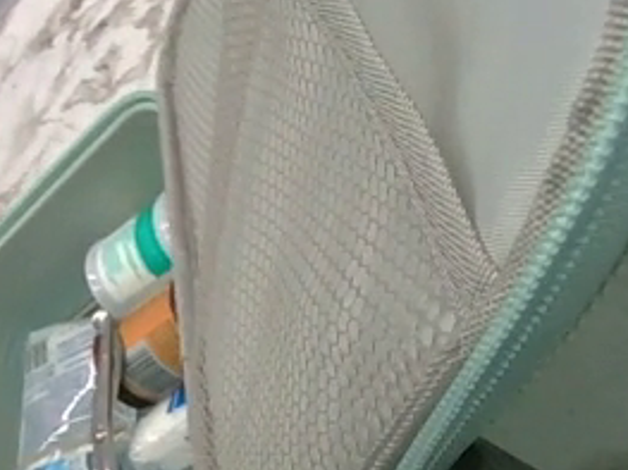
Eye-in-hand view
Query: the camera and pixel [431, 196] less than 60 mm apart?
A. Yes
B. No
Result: B. No
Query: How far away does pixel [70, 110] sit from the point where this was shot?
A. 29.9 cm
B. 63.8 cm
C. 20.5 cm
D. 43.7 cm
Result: B. 63.8 cm
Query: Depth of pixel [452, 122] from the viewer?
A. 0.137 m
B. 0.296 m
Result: A. 0.137 m
